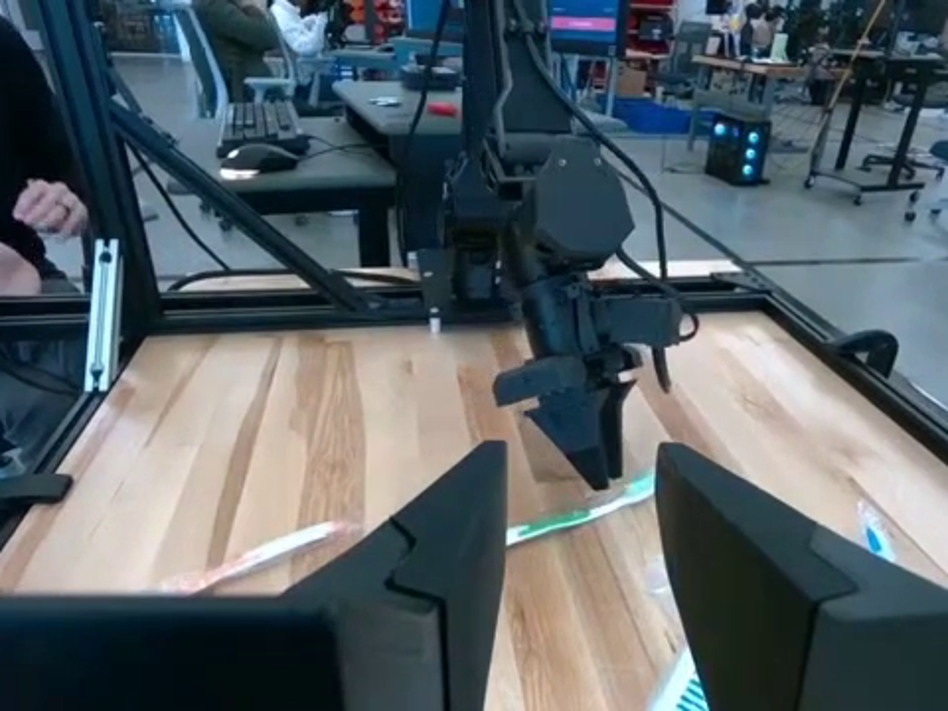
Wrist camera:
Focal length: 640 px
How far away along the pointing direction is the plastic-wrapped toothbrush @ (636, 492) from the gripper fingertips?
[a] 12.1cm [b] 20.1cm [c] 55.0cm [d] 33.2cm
d

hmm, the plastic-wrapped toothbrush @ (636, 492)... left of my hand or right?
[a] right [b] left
a

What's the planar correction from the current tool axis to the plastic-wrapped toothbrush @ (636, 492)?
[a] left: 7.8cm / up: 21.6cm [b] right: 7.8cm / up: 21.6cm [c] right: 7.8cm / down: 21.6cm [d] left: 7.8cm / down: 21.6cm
c

